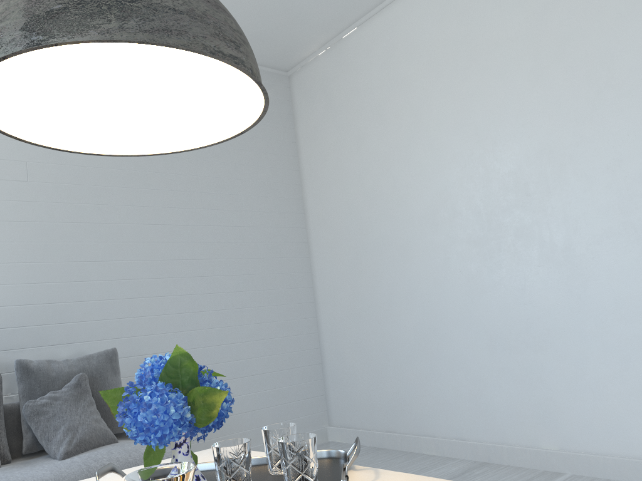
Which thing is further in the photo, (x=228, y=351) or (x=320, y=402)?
(x=320, y=402)

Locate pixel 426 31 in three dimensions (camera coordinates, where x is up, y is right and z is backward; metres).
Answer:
(1.71, 0.82, -4.32)

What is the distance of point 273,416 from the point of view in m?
4.92

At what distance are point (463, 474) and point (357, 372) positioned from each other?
4.83 feet

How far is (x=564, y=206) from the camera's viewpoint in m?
3.48

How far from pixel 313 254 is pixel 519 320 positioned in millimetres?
2252

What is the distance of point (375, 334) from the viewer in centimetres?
478

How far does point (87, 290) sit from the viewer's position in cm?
412

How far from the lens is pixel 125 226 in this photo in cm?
439

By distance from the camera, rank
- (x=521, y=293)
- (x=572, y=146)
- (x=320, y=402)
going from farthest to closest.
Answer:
(x=320, y=402), (x=521, y=293), (x=572, y=146)

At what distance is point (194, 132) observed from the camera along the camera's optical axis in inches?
58.2

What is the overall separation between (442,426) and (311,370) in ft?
4.80

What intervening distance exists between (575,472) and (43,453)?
324 cm

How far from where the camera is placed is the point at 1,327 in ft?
12.3

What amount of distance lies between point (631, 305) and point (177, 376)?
291 cm

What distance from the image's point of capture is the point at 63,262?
4055 millimetres

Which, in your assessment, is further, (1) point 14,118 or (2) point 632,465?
(2) point 632,465

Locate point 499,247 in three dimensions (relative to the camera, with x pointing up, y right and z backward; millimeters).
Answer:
(24, 1230, -3834)

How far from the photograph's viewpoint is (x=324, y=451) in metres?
1.56

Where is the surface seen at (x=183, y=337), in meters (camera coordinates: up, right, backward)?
(-0.71, -1.12, -4.53)

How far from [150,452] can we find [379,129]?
13.1ft

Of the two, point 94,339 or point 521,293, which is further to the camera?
point 94,339

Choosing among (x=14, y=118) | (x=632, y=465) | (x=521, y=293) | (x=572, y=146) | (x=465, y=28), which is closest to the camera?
(x=14, y=118)
